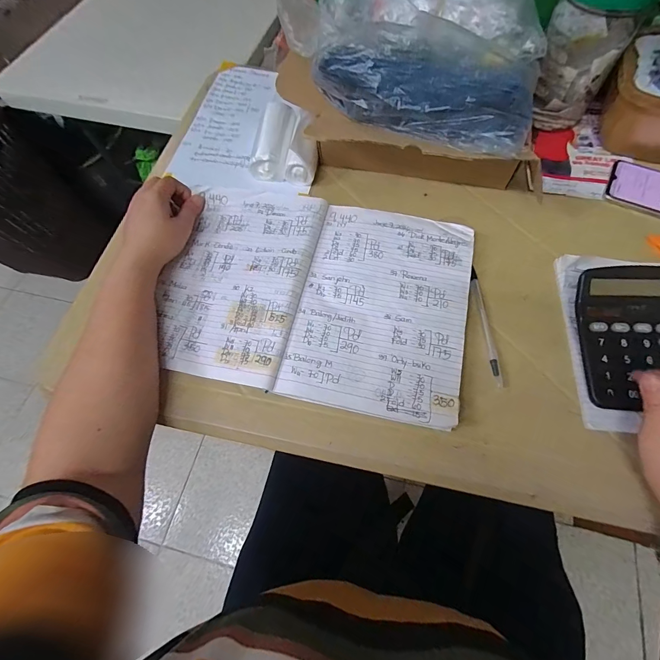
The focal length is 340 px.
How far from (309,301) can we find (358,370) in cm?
9.8

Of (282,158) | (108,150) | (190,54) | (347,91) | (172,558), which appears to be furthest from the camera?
(190,54)

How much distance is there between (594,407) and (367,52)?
430 millimetres

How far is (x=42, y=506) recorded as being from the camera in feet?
0.85

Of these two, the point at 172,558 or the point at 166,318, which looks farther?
the point at 172,558

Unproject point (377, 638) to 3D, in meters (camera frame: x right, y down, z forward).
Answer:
(0.036, 0.228, 0.260)

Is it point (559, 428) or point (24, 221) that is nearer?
point (559, 428)

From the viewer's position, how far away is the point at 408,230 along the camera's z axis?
0.41 m

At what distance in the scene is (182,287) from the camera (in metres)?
0.41

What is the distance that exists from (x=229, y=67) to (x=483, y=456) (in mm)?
705

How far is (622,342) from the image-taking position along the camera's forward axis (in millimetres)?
331

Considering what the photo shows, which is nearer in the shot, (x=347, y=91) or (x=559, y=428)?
(x=559, y=428)

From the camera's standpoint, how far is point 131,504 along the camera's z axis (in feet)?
1.03

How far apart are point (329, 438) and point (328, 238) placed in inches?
9.18

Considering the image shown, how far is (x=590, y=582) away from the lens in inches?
32.58

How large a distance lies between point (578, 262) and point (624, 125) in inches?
8.61

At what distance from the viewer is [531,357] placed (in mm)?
356

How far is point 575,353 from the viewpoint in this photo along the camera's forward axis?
352 millimetres

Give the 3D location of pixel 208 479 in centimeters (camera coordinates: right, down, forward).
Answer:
(-33.3, 41.2, 97.5)

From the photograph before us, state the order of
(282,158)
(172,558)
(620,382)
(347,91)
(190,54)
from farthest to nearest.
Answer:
(190,54) → (172,558) → (282,158) → (347,91) → (620,382)

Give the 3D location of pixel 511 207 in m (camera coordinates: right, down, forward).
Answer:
(0.243, -0.165, 0.437)

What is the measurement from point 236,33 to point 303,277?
1.64 meters

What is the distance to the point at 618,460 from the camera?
0.32 metres
